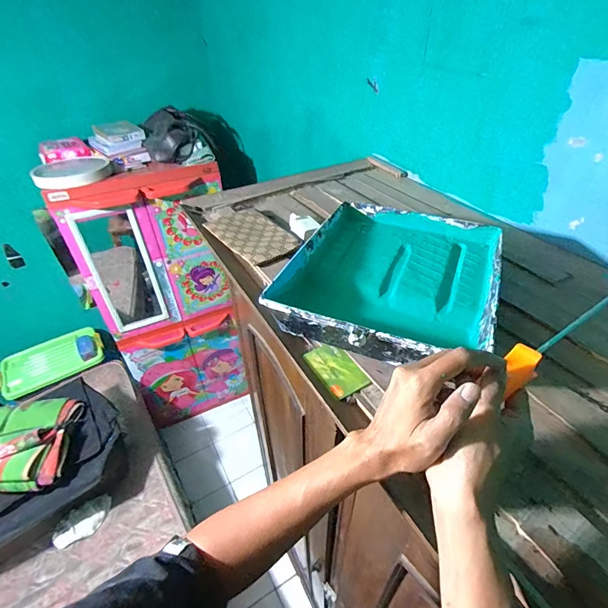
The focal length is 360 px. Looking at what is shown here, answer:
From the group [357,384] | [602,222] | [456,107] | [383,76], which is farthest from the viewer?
[383,76]

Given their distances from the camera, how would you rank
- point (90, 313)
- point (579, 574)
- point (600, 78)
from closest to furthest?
point (579, 574), point (600, 78), point (90, 313)

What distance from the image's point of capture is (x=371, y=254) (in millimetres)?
621

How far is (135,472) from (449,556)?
1.725 meters

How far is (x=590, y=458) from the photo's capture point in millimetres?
376

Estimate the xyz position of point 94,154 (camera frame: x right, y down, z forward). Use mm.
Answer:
(-962, -686, 1668)

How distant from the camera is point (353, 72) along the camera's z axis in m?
1.084

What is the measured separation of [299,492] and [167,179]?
156.9 centimetres

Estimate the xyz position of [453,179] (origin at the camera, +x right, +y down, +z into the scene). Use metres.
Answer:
(0.366, -0.305, 0.886)

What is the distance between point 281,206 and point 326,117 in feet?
1.857

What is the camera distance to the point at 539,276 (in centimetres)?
62.0

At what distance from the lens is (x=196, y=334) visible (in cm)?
211.3

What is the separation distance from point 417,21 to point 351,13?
0.284 m

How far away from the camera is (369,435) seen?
0.332 m

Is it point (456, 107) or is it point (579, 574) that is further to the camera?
point (456, 107)

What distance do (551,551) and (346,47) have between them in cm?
125.0

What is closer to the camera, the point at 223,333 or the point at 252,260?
the point at 252,260

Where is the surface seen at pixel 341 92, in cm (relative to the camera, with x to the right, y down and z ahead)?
(11.9, -67.9, 116.6)

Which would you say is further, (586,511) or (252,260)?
(252,260)

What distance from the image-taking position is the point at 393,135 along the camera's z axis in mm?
1019

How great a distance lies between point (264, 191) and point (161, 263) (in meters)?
1.092

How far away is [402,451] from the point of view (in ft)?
0.972

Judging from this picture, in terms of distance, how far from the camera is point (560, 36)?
1.957 ft
